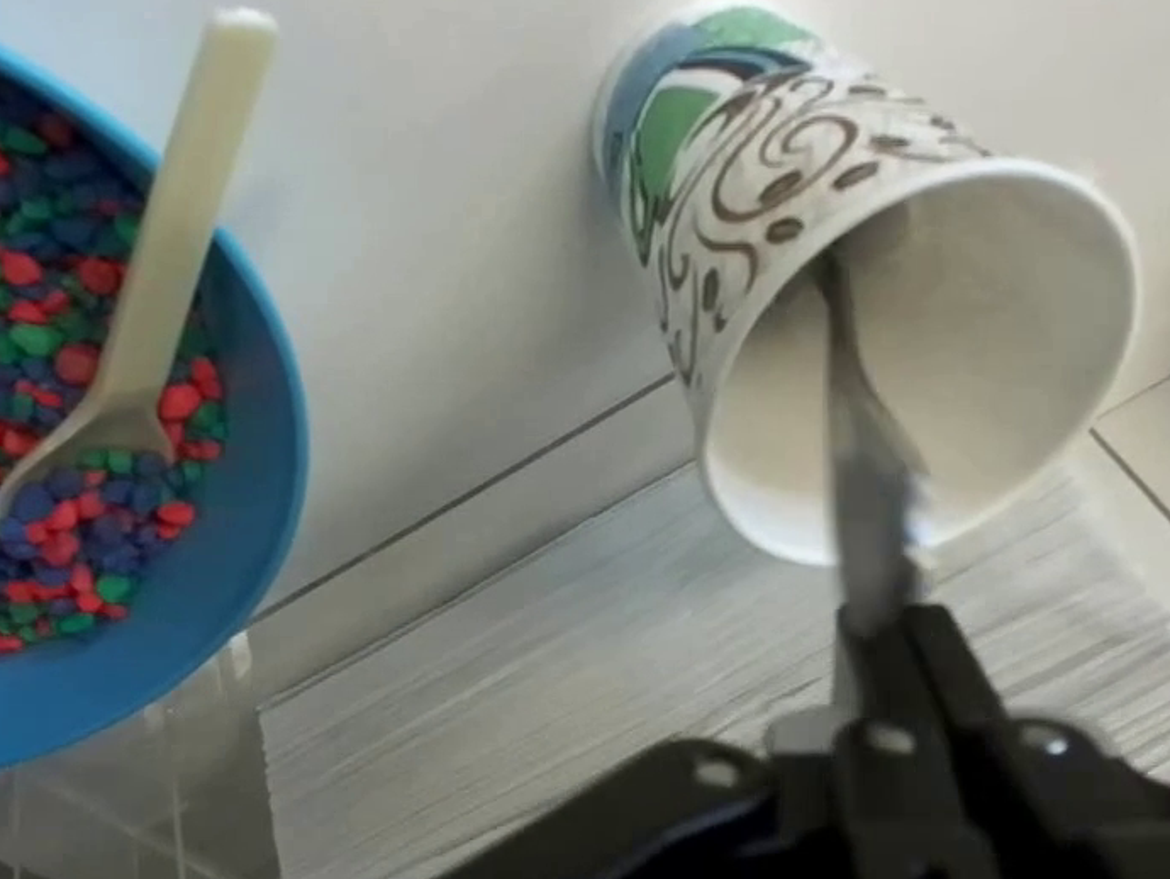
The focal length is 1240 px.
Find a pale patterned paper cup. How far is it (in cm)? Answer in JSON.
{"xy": [768, 155], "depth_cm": 22.2}
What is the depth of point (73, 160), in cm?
21.9
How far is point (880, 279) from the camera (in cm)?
29.0
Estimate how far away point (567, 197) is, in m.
0.30
